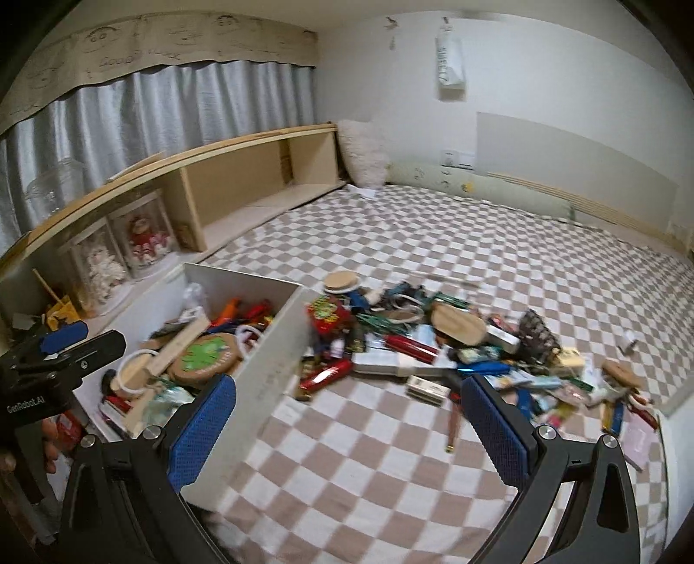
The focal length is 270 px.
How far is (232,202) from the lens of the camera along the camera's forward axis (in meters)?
0.95

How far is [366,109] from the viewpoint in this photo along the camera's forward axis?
44.43 inches

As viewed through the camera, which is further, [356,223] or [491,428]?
[356,223]

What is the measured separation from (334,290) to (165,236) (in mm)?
518

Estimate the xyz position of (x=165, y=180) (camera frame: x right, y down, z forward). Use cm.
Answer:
(-49.0, -31.6, 53.9)

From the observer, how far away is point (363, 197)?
1003 millimetres

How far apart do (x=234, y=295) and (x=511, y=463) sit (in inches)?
17.10

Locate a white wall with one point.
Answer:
(564, 78)

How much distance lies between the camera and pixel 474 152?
1.02 m

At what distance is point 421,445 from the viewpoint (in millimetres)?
280

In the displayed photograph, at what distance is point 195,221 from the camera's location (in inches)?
23.66

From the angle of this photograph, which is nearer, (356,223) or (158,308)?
(158,308)

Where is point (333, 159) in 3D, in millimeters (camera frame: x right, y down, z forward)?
(-71, -602, 1043)

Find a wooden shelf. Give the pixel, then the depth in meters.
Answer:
[243,182], 0.966 meters

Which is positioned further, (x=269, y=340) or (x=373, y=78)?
(x=373, y=78)

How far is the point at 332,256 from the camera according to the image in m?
0.67

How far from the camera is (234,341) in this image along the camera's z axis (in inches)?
12.34

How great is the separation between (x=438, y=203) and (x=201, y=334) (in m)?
0.93

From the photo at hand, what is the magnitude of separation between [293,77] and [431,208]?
99.2 cm
